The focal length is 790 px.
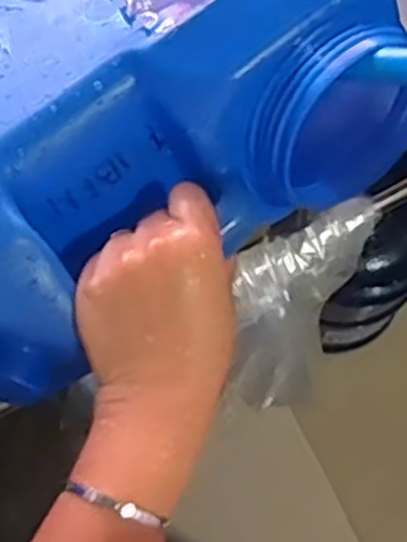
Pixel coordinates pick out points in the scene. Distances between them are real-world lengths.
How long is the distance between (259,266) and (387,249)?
0.971 feet

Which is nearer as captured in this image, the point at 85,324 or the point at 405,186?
the point at 85,324

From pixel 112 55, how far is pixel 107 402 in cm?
17.8

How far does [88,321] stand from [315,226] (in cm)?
52.2

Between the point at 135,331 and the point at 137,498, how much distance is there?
75 millimetres

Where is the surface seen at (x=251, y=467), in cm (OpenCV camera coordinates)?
(7.9, 32.0, 138.3)

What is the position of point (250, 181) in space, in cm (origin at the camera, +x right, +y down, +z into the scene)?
(2.7, -5.2, 45.5)

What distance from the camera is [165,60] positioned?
41.2cm

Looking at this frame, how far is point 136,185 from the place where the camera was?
0.455 meters

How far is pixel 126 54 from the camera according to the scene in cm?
41.1

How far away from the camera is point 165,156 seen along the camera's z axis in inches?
17.83

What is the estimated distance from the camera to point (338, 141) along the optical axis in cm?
53.4

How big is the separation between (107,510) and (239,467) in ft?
3.406

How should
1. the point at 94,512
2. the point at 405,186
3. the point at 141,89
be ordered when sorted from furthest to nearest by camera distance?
1. the point at 405,186
2. the point at 141,89
3. the point at 94,512

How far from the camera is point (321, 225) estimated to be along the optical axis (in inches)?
35.15

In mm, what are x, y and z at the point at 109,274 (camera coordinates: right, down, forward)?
(-47, 1, 395)

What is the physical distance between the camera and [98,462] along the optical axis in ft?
1.268

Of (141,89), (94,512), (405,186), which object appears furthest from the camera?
(405,186)

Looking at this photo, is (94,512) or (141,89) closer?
(94,512)

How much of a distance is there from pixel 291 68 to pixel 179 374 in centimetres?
17.3

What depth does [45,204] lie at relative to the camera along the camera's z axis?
0.427 m

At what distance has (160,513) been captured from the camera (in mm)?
384

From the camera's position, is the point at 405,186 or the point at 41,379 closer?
the point at 41,379
